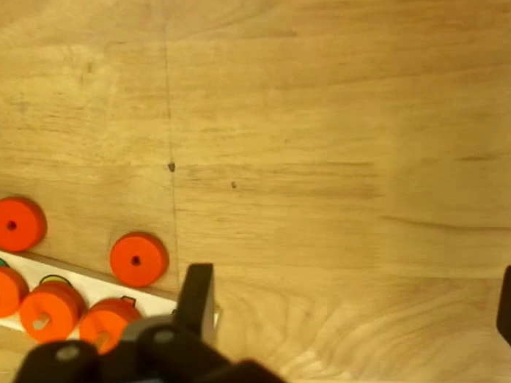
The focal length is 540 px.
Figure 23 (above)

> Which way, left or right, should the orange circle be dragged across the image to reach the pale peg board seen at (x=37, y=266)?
left
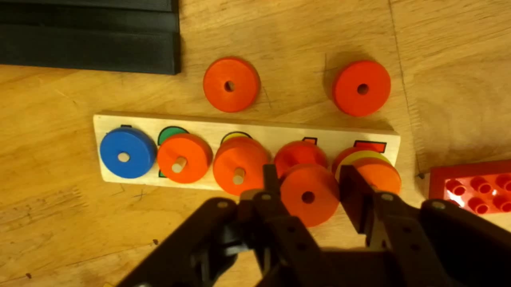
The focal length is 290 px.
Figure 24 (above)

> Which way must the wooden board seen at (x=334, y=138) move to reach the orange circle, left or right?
left
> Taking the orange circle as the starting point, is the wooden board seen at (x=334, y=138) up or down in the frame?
down
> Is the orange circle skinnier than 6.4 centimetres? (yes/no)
Yes.
